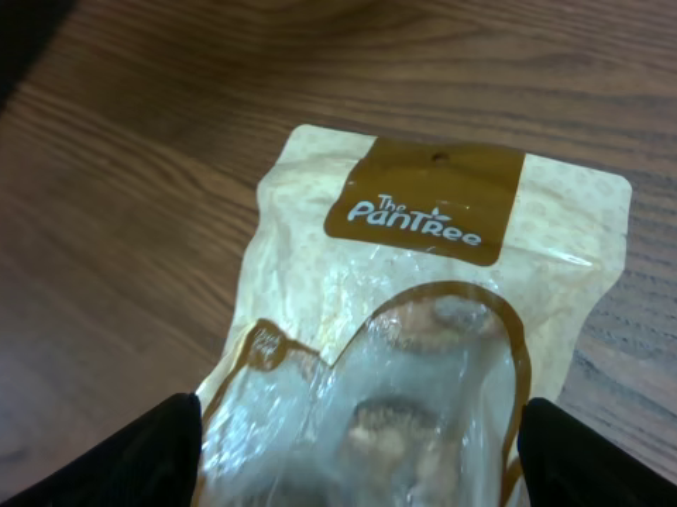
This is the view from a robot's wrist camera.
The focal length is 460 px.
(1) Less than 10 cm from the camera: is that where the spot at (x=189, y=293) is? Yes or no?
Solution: no
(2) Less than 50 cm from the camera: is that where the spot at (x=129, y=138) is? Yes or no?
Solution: yes
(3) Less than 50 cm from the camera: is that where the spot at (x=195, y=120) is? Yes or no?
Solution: yes
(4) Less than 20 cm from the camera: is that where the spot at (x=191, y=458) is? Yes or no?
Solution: yes
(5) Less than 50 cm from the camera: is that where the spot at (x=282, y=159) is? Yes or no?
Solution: yes
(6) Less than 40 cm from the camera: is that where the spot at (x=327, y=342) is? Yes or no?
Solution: yes
